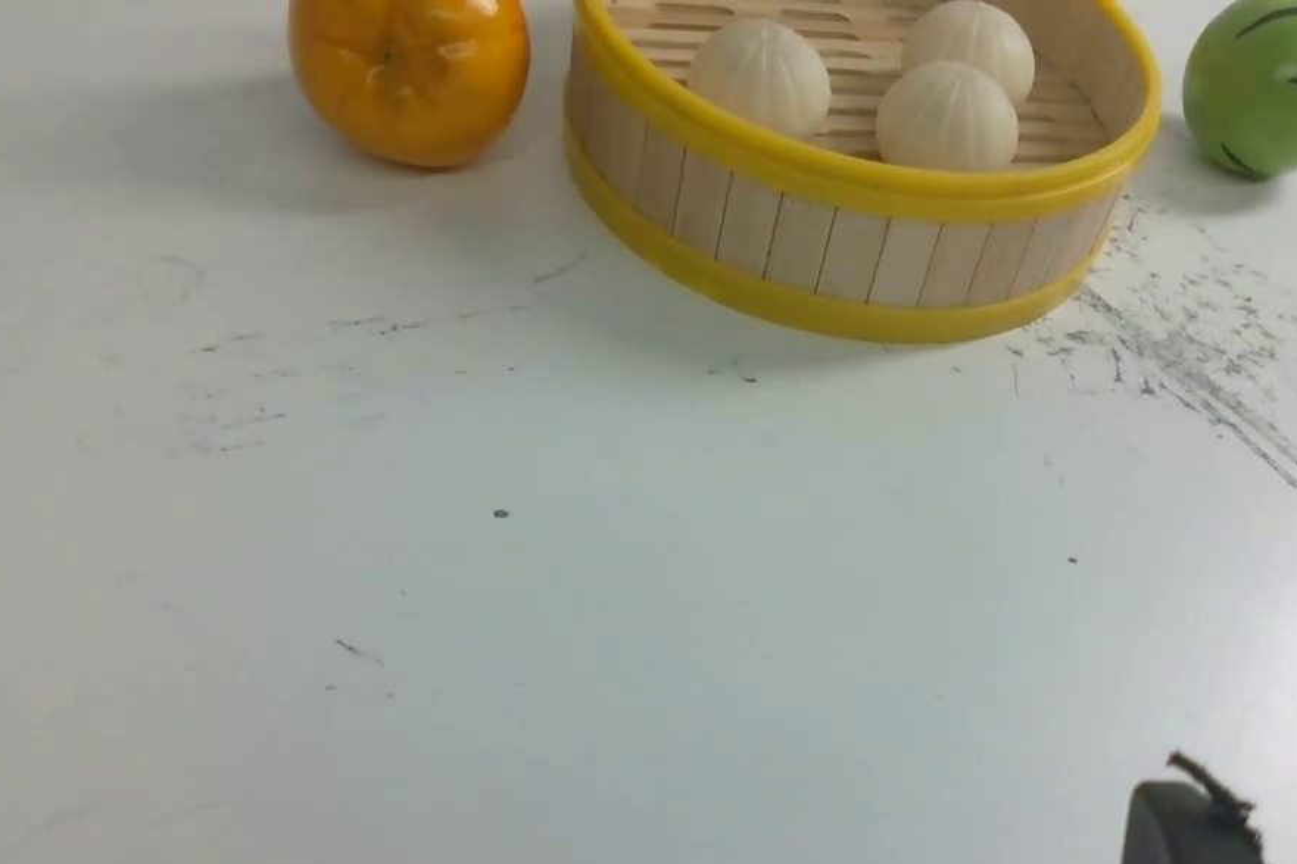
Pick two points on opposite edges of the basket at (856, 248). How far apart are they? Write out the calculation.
Real size ≈ 20.1 cm
Edge pixels: (571, 171), (1131, 171)
Size in pixels = 1131 - 571 = 560 px
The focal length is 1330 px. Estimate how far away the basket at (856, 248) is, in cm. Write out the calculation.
Distance = focal length * real size / size in pixels = 1330 * 20.1 / 560 = 47.7 cm
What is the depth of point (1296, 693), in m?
0.400
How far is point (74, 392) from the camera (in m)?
0.389
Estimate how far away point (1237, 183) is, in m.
0.593
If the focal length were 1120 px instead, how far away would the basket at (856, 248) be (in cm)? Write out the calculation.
Distance = focal length * real size / size in pixels = 1120 * 20.1 / 560 = 40.2 cm
